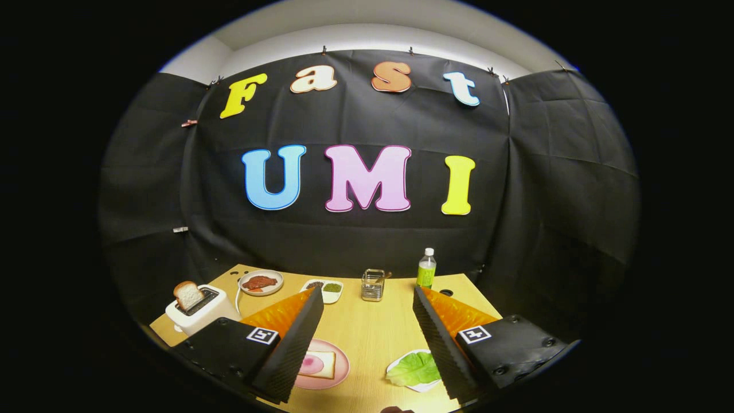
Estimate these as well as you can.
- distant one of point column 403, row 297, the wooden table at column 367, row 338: Point column 403, row 297.
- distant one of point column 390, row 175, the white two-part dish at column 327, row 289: Point column 390, row 175.
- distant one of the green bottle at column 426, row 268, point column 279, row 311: The green bottle at column 426, row 268.
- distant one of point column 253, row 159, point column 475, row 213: Point column 475, row 213.
